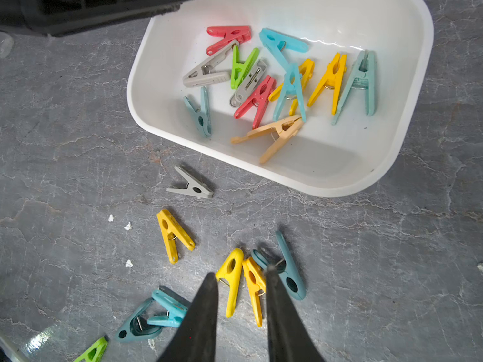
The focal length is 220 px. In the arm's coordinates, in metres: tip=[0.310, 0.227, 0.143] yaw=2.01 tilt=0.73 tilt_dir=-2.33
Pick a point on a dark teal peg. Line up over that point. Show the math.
Dark teal peg: at (290, 269)
Where the gripper would land: (278, 246)
Offset right in the image ≈ 0.012 m
Offset up in the image ≈ -0.016 m
Image right, in the arm's axes = (cos(yaw), sin(yaw)) = (cos(2.01), sin(2.01)) = (-0.425, 0.905)
Image up, in the arm's axes = (-sin(yaw), cos(yaw)) = (-0.905, -0.425)
Move = offset right × image right + offset up × image up = 0.012 × (-0.425, 0.905) + (-0.016) × (-0.905, -0.425) = (0.009, 0.018) m
Goal = tip + move = (0.310, 0.227) + (0.009, 0.018) = (0.319, 0.245) m
Distance to move = √(0.009² + 0.018²) = 0.02012 m
Lined up to begin with (within 0.02 m)? 0.02012 ≥ 0.02, so no
